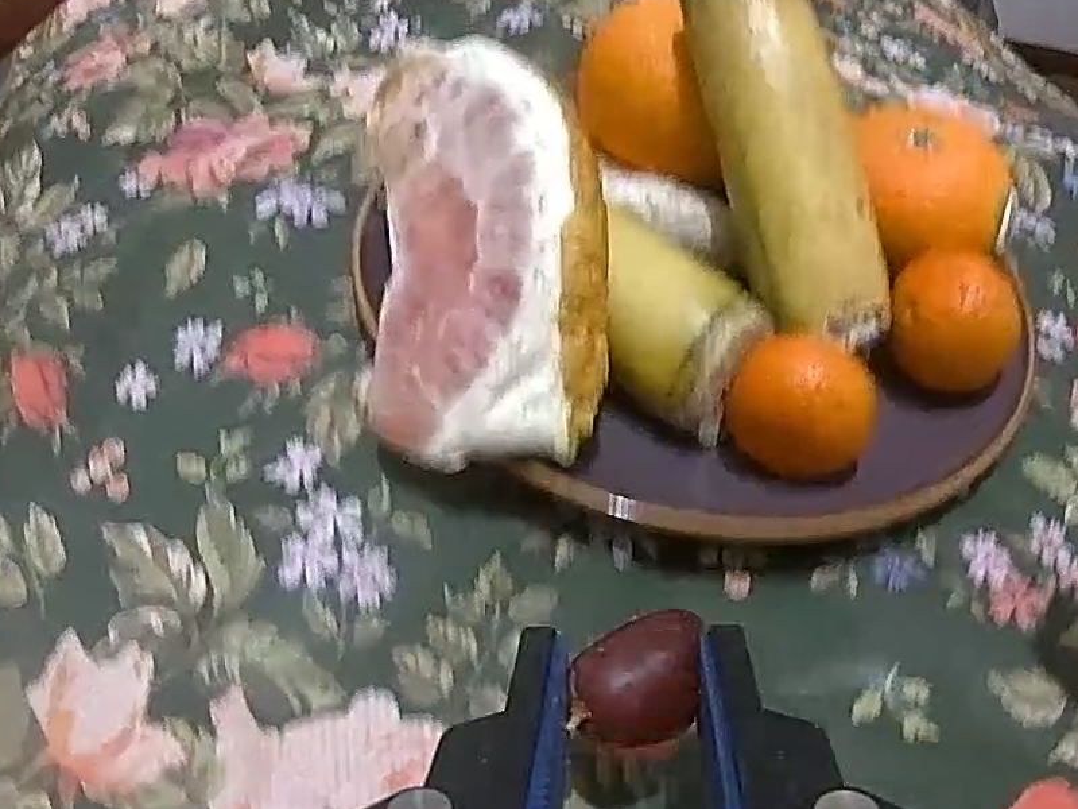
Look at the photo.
Q: quick q: the cut pomelo near (489, 344) or the small orange near (805, 398), which is smaller in real life?
A: The small orange.
Q: Which way does the dark round plate near (931, 446) need to move, left or right, to be horizontally centred in the photo?
A: Left.
Q: Toward which side of the frame must the cut pomelo near (489, 344) be moved to get to the small orange near (805, 398)? Say left or right.
A: Right.
